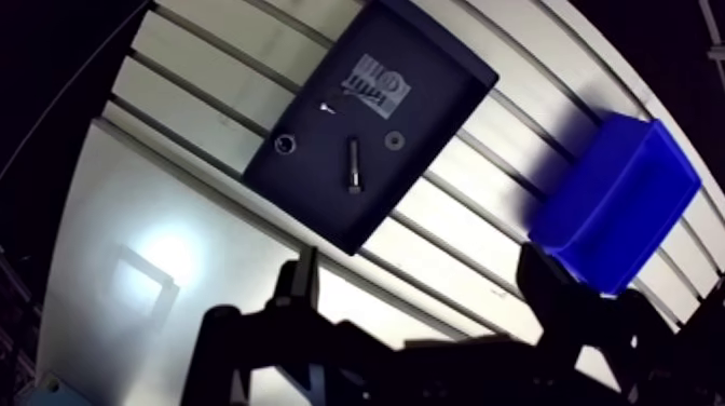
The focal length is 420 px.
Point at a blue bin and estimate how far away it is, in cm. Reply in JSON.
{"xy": [615, 206], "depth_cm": 38.9}
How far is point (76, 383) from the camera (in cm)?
48.5
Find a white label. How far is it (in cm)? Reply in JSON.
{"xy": [375, 83], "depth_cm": 34.8}
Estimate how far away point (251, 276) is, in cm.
40.8
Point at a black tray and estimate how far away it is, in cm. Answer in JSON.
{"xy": [432, 77], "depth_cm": 34.7}
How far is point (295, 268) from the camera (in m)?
0.150
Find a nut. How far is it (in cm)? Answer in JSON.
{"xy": [283, 144], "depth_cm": 36.6}
